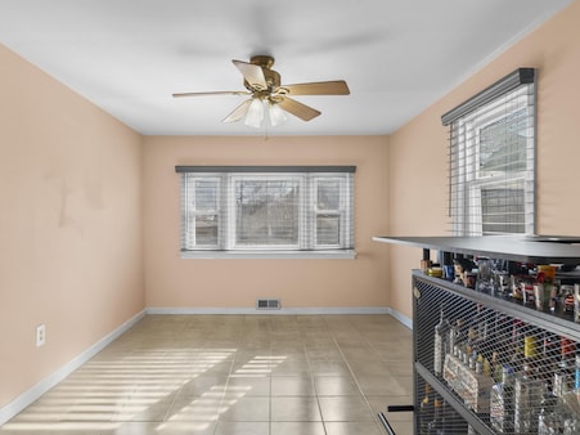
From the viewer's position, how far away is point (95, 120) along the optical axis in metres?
3.63

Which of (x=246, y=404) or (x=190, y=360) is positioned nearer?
(x=246, y=404)

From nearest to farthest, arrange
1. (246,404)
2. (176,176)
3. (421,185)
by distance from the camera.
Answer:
(246,404) < (421,185) < (176,176)

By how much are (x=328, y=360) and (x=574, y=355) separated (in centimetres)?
253

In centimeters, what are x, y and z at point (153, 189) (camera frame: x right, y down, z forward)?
(-179, -36, 489)

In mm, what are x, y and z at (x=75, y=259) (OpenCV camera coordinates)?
(-1874, 365, 3225)

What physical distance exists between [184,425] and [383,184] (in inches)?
148

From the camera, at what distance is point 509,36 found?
2426 millimetres

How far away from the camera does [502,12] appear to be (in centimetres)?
215

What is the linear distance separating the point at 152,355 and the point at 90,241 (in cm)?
122

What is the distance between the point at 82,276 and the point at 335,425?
2.49 m

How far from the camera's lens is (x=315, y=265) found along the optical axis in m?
5.00

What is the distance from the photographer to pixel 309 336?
13.4 feet

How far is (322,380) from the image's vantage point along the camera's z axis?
2.97 m

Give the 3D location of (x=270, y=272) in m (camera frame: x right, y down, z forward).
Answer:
(-0.26, 0.72, 4.97)

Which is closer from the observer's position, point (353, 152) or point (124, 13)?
point (124, 13)

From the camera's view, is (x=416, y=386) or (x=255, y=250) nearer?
(x=416, y=386)

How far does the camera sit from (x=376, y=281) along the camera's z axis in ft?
16.5

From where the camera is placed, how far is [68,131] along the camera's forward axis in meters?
3.15

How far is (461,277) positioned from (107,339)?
3512 mm

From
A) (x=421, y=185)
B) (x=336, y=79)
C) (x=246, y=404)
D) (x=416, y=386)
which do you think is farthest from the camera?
(x=421, y=185)

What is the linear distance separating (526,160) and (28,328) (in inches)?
138

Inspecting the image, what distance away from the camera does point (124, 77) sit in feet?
9.68
